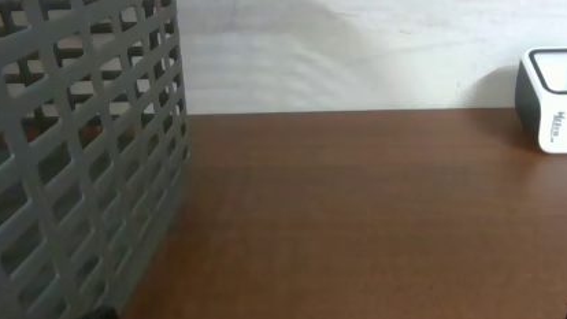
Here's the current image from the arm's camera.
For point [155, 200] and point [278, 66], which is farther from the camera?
Point [278, 66].

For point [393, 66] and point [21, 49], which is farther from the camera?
Point [393, 66].

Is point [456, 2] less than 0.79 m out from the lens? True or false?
True.

